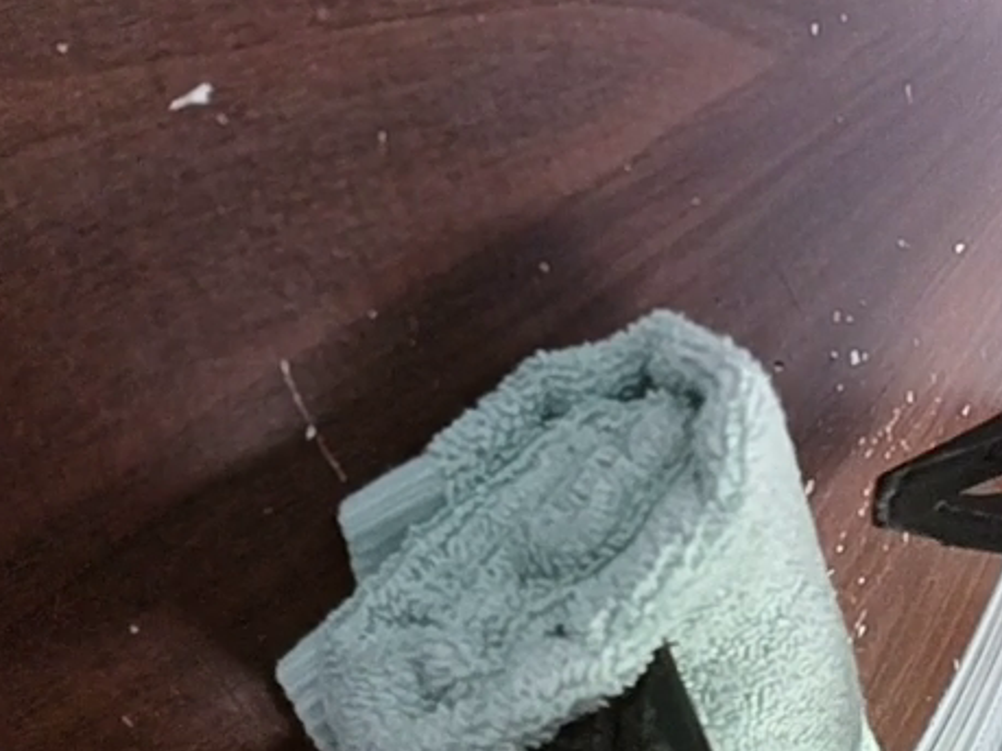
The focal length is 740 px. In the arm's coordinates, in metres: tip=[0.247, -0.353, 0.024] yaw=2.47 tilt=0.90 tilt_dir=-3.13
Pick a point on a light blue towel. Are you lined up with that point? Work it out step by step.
Light blue towel: at (612, 511)
Where the gripper would land if it went straight down: (615, 665)
Error right in the image ≈ -0.010 m
Error up in the image ≈ 0.025 m
Image right, in the arm's axes = (cos(yaw), sin(yaw)) = (cos(2.47), sin(2.47)) = (-0.783, 0.622)
Image up, in the arm's axes = (-sin(yaw), cos(yaw)) = (-0.622, -0.783)
Move = error right × image right + error up × image up = -0.010 × (-0.783, 0.622) + 0.025 × (-0.622, -0.783) = (-0.008, -0.026) m
New position = tip + move = (0.247, -0.353) + (-0.008, -0.026) = (0.239, -0.379) m
Distance to move = √((-0.008)² + (-0.026)²) = 0.027 m
Lined up (within 0.02 m)? 0.027 ≥ 0.02, so no
